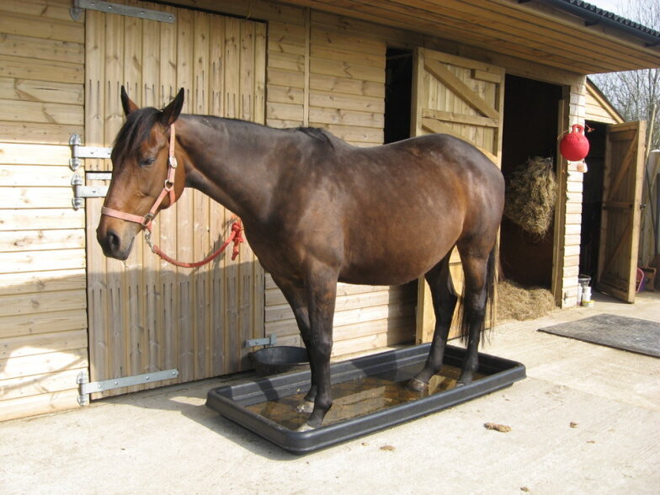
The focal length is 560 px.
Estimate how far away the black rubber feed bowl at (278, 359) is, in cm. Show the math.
Edges: (250, 363), (307, 355)
Physical size ≈ 39.0 cm
Size in pixels = √((307 − 250)² + (363 − 355)²) = 58 px
Depth = focal length × physical size ÷ size in pixels = 560 × 39.0 ÷ 58 = 376.6 cm
